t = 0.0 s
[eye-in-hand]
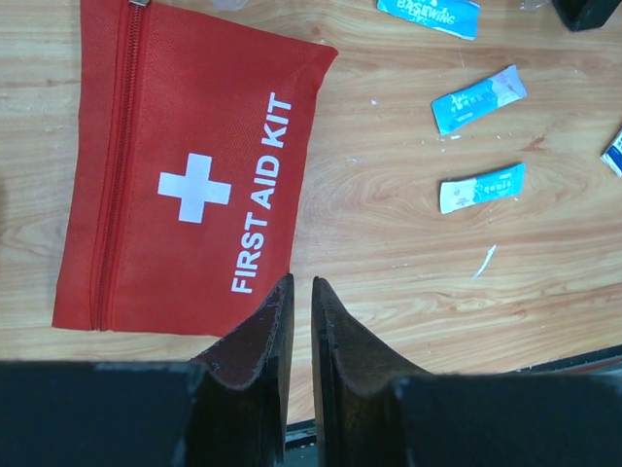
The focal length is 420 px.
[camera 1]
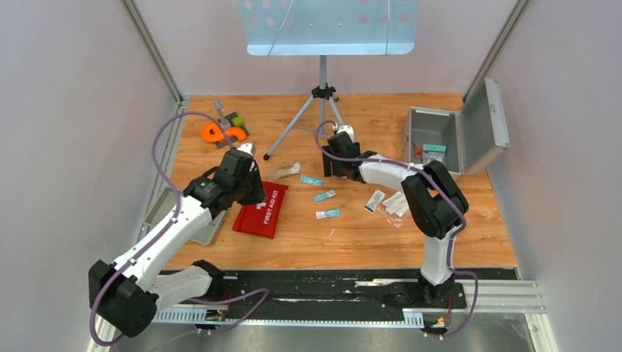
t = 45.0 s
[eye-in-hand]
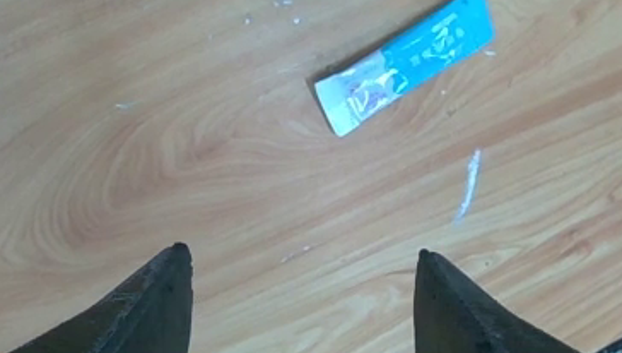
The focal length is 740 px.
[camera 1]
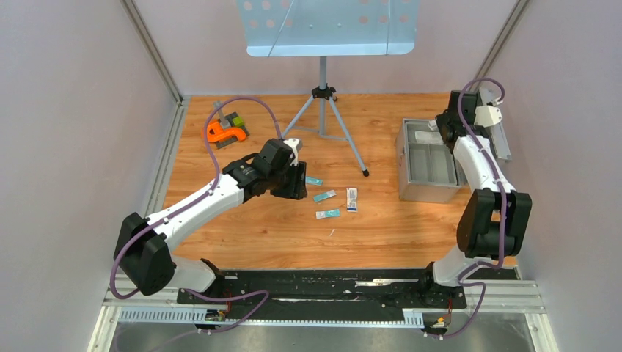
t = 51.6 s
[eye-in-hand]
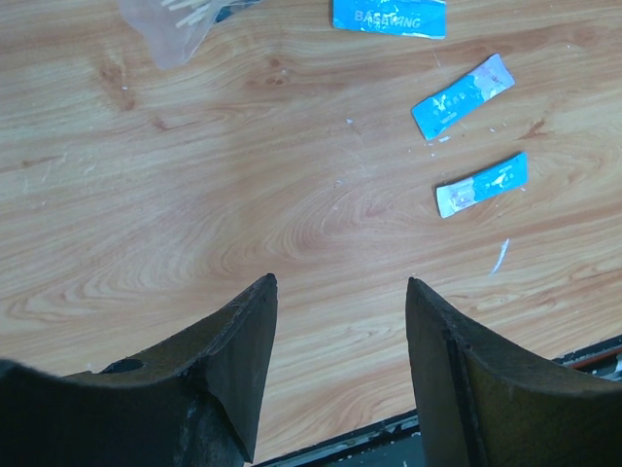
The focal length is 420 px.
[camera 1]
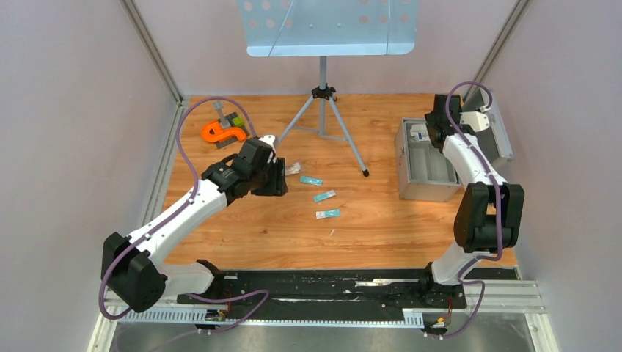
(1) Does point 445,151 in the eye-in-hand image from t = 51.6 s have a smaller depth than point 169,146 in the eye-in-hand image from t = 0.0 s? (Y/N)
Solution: N.
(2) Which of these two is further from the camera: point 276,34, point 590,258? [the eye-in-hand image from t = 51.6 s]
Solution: Point 590,258.
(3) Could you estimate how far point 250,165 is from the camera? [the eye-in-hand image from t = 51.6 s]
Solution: 27.2 centimeters.
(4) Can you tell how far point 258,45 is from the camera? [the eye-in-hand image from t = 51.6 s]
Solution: 25.6 centimeters.
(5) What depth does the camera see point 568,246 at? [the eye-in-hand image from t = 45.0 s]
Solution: 33.5 centimeters.
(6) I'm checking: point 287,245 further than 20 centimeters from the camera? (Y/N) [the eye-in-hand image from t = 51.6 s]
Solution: Y.
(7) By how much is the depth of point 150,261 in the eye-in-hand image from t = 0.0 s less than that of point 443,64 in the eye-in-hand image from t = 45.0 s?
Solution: 6.2 centimeters.
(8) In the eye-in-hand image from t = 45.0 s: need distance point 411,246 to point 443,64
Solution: 7.6 centimeters.
